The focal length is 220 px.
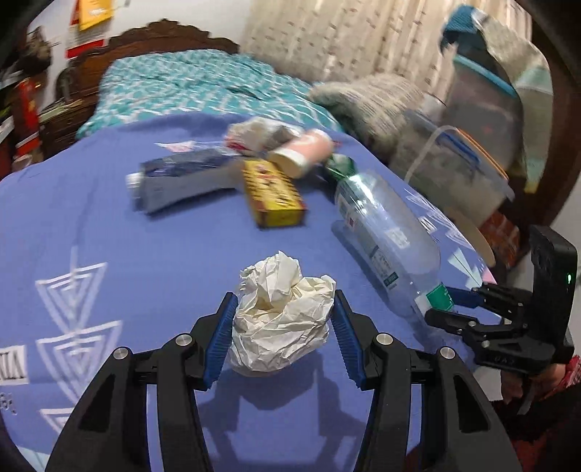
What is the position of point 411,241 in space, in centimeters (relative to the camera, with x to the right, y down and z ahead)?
(12.2, -0.2, 19.0)

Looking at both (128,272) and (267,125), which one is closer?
(128,272)

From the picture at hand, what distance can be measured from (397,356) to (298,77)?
2006 millimetres

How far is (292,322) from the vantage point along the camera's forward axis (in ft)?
0.334

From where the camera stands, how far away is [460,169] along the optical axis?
1.670ft

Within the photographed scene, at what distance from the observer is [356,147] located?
57.8cm

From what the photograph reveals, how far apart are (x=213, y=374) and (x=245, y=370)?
0.111 feet

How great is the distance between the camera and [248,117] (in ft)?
1.581

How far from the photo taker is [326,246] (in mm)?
251

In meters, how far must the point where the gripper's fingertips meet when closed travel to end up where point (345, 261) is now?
0.130

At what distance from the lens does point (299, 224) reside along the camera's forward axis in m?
0.266

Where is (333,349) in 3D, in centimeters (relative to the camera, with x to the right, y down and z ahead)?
(4.0, 8.7, 16.5)

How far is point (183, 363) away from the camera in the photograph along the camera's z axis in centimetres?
6.3

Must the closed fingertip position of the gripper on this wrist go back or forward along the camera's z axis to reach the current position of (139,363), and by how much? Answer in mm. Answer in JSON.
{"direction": "back", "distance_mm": 67}

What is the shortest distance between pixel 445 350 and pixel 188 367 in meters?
0.095

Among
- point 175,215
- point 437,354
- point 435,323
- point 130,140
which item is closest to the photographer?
point 437,354

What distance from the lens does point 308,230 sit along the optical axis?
26.4 cm

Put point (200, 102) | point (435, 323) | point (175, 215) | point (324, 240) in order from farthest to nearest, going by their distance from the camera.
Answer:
point (200, 102)
point (324, 240)
point (175, 215)
point (435, 323)

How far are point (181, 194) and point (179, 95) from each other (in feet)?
2.860

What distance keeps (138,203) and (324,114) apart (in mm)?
768

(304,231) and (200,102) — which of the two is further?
(200,102)

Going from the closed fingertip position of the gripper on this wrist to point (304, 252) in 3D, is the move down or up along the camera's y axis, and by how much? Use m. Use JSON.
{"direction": "up", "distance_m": 0.025}

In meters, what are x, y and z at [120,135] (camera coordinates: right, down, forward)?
(-0.352, -0.231, 0.338)

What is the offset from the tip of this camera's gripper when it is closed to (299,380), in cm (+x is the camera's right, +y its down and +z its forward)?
(1.1, 6.6, 1.0)

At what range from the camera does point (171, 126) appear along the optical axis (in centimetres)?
39.6

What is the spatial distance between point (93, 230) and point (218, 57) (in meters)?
2.122

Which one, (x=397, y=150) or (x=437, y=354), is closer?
(x=437, y=354)
